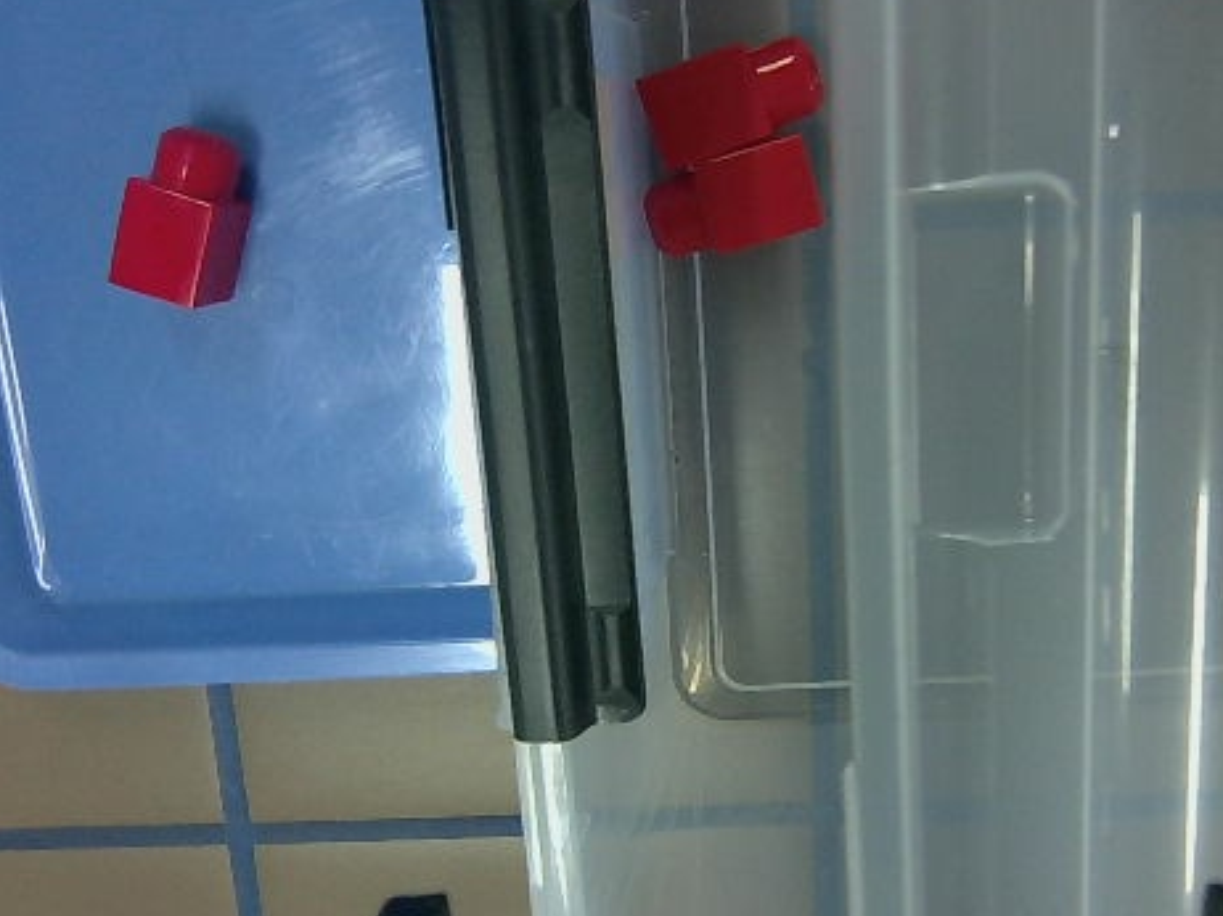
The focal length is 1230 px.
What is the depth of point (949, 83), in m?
0.413
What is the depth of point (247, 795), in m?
0.481
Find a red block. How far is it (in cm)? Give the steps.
Position in the image: (178, 244)
Edge pixels: (167, 300), (201, 131)
Size in the image = √((201 − 167)² + (300 − 131)²) = 172 px
Actual size ≈ 5.7 cm
Distance from the camera = focal length × actual size ÷ size in the image = 1230 × 5.7 ÷ 172 = 40.8 cm
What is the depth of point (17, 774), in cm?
48.0
